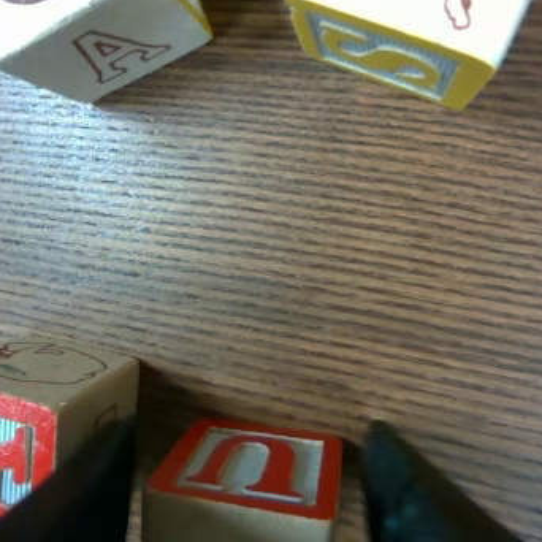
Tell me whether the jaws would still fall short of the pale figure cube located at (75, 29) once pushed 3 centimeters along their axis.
no
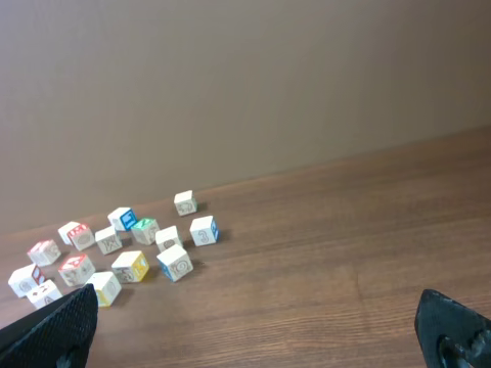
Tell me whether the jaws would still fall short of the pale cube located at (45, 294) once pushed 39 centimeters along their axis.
no
